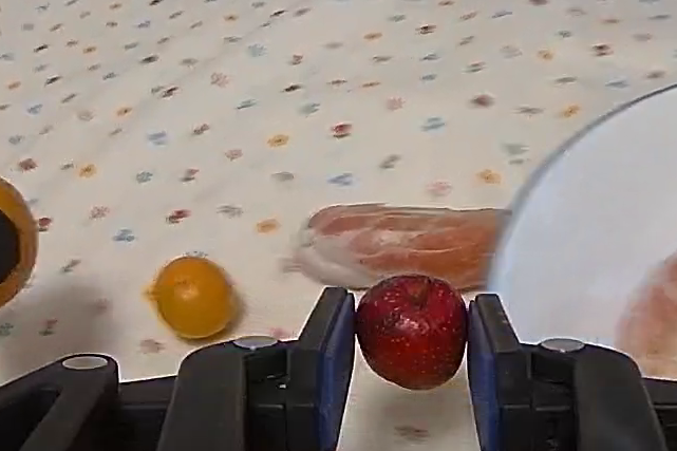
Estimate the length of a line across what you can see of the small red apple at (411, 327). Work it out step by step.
True size ≈ 2.0 cm
Endpoints: (411, 275), (411, 390)
Apparent size = 390 - 275 = 115 px
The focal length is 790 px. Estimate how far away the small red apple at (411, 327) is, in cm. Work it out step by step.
Depth = focal length * true size / apparent size = 790 * 2.0 / 115 = 13.7 cm
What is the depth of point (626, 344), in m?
0.192
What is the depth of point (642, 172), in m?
0.234
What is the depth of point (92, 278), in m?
0.257
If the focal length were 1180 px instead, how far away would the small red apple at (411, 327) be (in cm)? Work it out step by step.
Depth = focal length * true size / apparent size = 1180 * 2.0 / 115 = 20.5 cm
